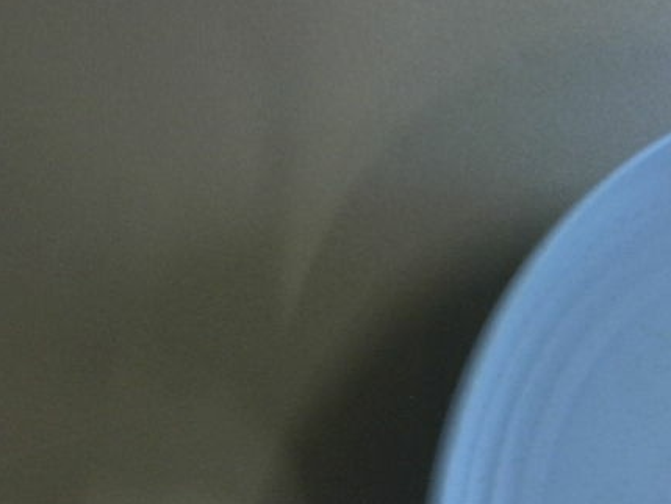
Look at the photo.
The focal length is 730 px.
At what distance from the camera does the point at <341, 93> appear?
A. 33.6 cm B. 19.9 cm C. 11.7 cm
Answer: B
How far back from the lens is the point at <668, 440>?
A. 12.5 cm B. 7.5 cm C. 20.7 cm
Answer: C
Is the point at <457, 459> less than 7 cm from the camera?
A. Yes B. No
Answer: B
